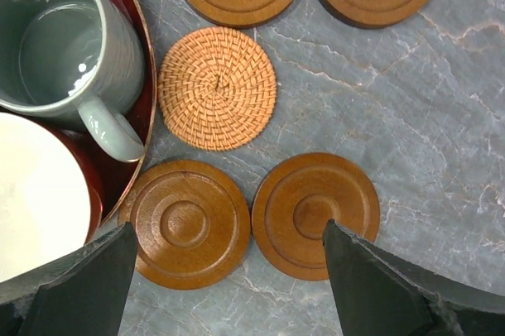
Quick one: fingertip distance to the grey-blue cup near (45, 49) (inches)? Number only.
9.4
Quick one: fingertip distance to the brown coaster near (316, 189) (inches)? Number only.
6.6
